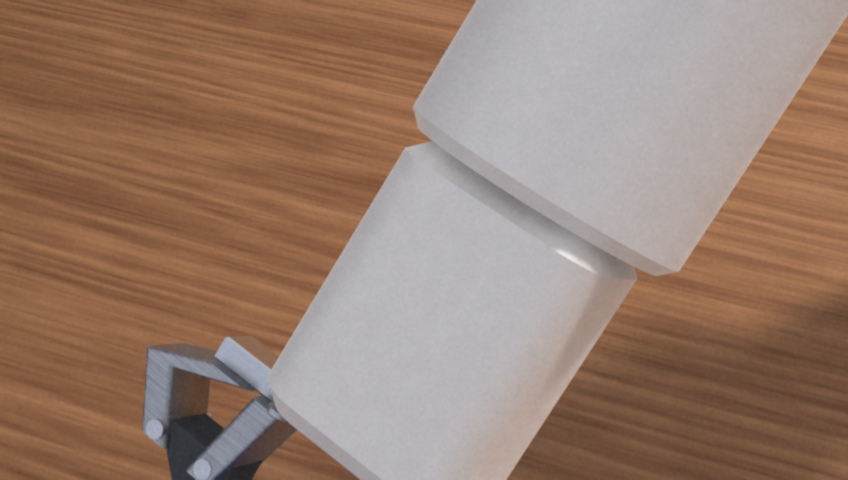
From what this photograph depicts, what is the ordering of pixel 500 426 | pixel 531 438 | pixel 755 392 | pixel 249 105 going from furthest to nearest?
pixel 249 105
pixel 755 392
pixel 531 438
pixel 500 426

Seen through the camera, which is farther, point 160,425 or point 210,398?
point 210,398

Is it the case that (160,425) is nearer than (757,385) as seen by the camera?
Yes

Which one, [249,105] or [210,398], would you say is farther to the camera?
[249,105]

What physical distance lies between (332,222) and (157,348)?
231mm

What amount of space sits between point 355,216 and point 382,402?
10.84 inches

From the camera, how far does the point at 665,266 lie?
21.8 cm

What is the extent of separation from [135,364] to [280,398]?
0.225 m

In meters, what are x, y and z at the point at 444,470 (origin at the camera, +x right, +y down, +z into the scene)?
(0.004, 0.044, 0.214)

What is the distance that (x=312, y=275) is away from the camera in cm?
46.4

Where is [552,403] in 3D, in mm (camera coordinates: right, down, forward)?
(28, 36, 246)

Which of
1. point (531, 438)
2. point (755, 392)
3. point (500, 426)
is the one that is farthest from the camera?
point (755, 392)

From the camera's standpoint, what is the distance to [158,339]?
44.2cm

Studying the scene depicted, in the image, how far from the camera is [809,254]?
18.46 inches

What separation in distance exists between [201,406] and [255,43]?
1.112 feet

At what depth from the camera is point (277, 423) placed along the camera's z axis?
247 millimetres

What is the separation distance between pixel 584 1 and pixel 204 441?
0.130 m

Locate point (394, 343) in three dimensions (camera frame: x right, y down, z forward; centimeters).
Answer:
(-0.6, 2.0, 21.6)

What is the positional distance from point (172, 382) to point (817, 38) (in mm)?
155

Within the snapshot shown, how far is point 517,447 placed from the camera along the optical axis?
241mm

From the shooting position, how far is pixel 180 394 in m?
0.259

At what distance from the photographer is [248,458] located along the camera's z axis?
0.254m

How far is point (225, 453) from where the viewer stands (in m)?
0.248
